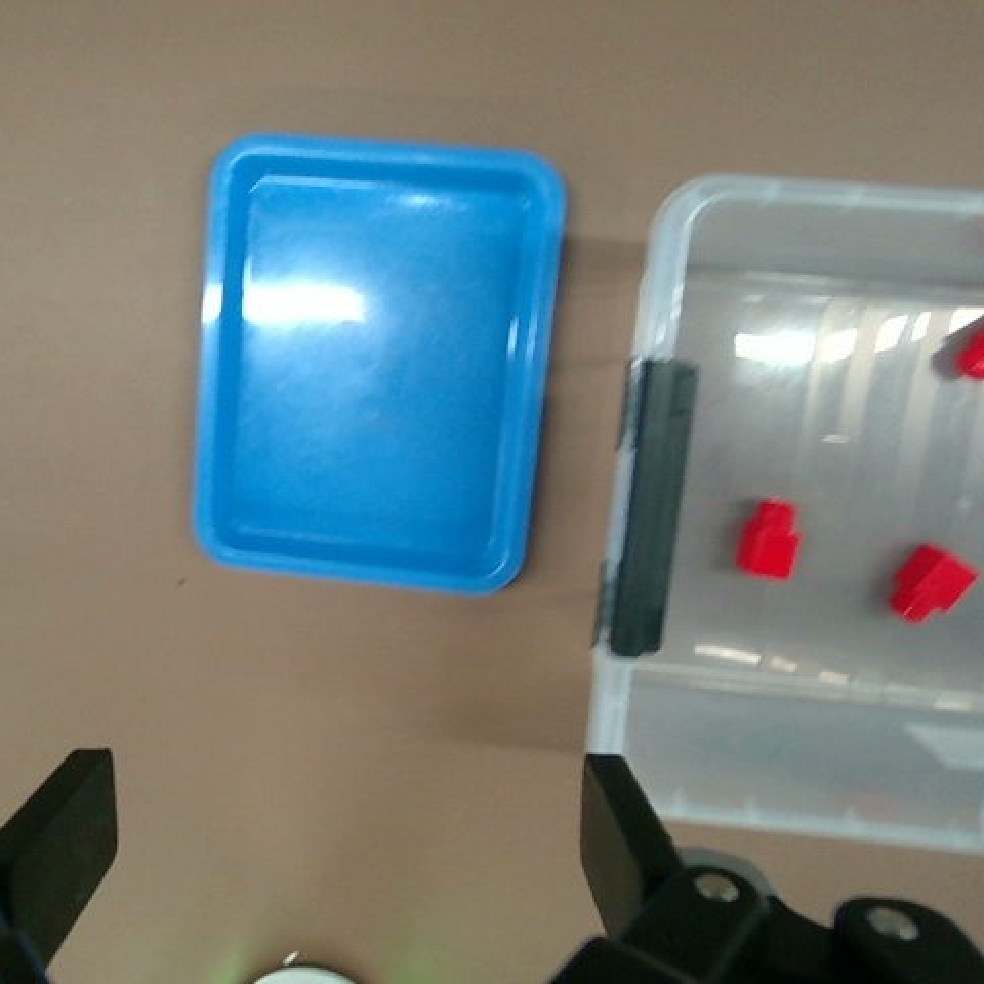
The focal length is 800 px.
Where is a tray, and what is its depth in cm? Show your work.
Location: (382, 390)
Edges: (360, 580), (391, 145)
Apparent size = √((391 − 360)² + (580 − 145)²) = 436 px
Actual size ≈ 32.8 cm
Distance from the camera = focal length × actual size / apparent size = 800 × 32.8 / 436 = 60.2 cm
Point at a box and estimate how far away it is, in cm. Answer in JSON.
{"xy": [700, 698], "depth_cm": 64.1}
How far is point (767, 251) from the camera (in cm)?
53.6
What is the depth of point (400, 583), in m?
0.629
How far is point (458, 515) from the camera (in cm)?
64.3
